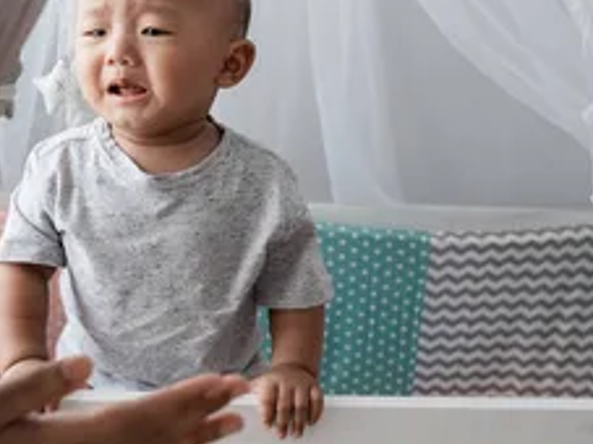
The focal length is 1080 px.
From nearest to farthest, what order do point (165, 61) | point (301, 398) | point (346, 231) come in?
point (301, 398)
point (165, 61)
point (346, 231)

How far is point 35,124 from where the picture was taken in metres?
1.78

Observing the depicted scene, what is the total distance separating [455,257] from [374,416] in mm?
905

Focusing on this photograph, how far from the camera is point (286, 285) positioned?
3.96ft

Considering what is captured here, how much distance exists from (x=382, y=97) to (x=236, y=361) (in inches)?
28.0

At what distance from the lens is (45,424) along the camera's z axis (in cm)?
59

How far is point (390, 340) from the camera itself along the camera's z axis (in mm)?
1845

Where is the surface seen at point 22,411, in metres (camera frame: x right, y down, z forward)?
(-0.15, 0.10, 0.58)

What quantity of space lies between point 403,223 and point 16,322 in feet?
2.88

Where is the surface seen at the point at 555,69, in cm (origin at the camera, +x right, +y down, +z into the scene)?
(33, -20, 141)

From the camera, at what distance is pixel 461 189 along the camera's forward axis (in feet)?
7.07

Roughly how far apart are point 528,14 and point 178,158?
1.57 ft

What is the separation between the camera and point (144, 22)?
3.75 ft

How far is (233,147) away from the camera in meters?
1.25

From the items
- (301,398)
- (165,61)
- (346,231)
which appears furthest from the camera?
(346,231)

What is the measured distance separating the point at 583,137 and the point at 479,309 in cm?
49

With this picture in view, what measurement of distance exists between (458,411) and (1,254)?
0.55 meters

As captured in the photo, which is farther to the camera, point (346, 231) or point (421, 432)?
point (346, 231)

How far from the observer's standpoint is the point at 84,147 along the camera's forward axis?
1245mm

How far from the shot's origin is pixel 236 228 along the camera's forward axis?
1214 millimetres

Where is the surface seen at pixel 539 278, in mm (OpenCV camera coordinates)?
(399, 89, 1871)

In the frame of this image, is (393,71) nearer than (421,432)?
No

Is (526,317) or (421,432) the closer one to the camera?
(421,432)
